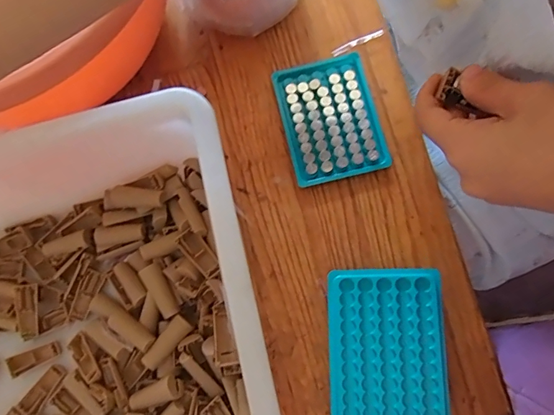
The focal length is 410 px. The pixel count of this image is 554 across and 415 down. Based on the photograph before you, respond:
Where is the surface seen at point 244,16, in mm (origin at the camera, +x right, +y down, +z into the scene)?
(-33, -194, 435)

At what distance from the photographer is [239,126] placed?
0.445 metres

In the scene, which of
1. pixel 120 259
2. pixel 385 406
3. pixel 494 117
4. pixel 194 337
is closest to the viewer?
pixel 494 117

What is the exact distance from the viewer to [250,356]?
0.264m

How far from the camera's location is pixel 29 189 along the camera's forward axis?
374 millimetres

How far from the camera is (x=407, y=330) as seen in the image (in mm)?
338

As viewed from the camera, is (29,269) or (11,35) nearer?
(11,35)

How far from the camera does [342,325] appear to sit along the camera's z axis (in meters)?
0.346

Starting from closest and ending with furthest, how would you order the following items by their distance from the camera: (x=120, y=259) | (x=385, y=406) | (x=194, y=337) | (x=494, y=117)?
1. (x=494, y=117)
2. (x=385, y=406)
3. (x=194, y=337)
4. (x=120, y=259)

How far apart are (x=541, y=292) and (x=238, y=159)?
37.4 cm

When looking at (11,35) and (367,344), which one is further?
(367,344)

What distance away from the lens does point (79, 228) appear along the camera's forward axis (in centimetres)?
40.2

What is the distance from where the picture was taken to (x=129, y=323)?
36.6 centimetres

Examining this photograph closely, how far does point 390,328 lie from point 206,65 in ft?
1.105

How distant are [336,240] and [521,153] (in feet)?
0.735

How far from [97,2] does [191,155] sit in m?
0.148

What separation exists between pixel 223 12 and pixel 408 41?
0.224 meters

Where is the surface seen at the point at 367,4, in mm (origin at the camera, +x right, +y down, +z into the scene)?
(101, -224, 474)

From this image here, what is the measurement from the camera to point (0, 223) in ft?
1.346

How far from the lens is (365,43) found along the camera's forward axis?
1.498 ft

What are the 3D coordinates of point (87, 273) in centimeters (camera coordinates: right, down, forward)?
(-18.5, 6.5, 40.0)

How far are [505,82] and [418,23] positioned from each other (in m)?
0.077
